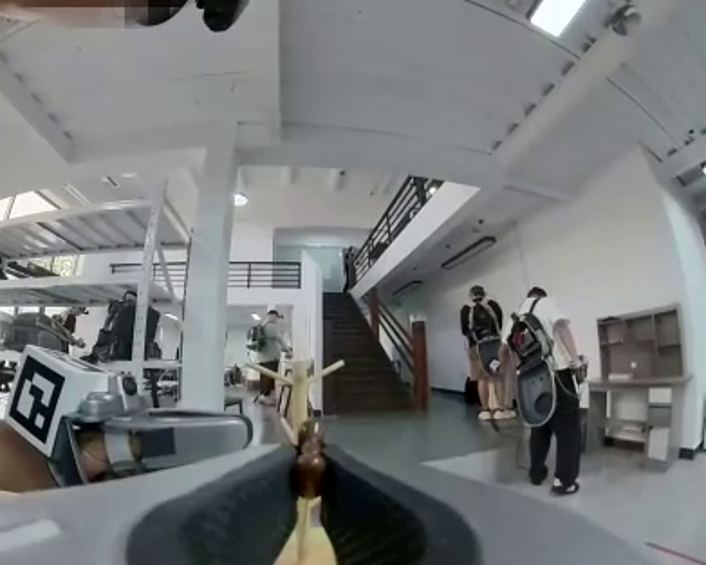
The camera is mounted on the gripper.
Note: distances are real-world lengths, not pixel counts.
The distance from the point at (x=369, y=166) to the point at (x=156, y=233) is 180.5 cm.
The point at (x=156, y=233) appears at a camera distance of 119.6 cm.
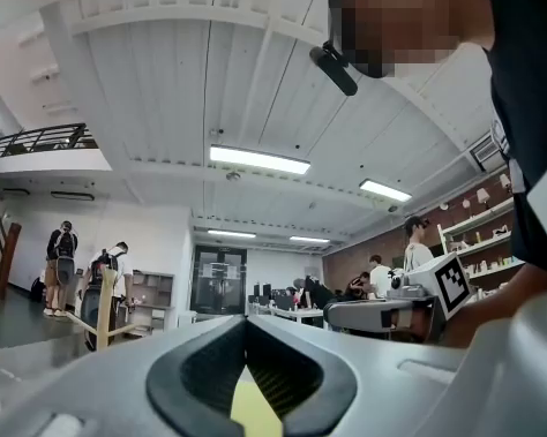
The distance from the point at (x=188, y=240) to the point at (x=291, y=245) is 309.7 cm.
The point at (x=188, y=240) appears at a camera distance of 381.5 cm.
